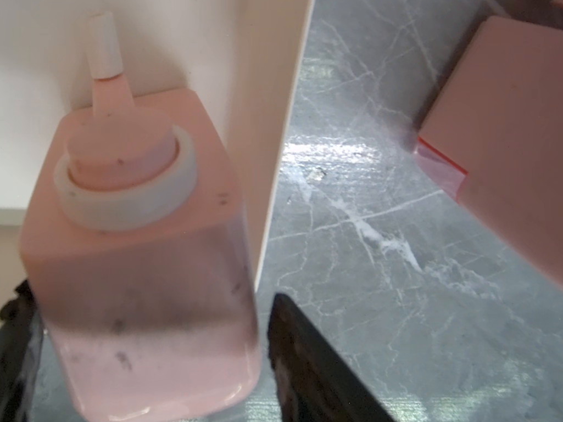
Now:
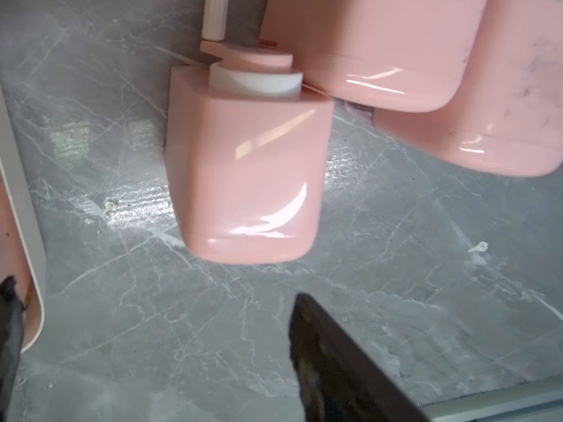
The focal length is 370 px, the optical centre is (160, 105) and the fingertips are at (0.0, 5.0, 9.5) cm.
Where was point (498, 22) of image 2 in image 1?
out of view
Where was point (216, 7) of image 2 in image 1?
out of view
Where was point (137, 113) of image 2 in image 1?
[402, 67]
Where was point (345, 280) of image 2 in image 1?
[527, 315]
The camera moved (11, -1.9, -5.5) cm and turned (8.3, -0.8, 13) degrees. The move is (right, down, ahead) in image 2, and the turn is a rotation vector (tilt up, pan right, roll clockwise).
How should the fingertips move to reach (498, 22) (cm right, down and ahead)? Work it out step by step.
Same point in image 1: out of view, so can't triangulate
Estimated depth: about 13.1 cm
Right of the camera = (x - centre x) * depth / focal length = (498 - 160) * 13.1 / 370 = 12.0 cm
Down from the camera = (y - centre y) * depth / focal length = (22 - 105) * 13.1 / 370 = -2.9 cm
Offset = (right, down, depth) - fingertips = (12.0, -2.9, 13.1) - (0.0, 5.0, 9.5) = (12.0, -7.9, 3.6) cm
Between the fingers? no
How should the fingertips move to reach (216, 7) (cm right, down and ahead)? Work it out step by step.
Same point in image 1: out of view, so can't triangulate
Estimated depth: about 17.7 cm
Right of the camera: about 2.7 cm
Down from the camera: about -4.4 cm
Offset = (right, down, depth) - fingertips = (2.7, -4.4, 17.7) - (0.0, 5.0, 9.5) = (2.7, -9.4, 8.2) cm
Between the fingers? no
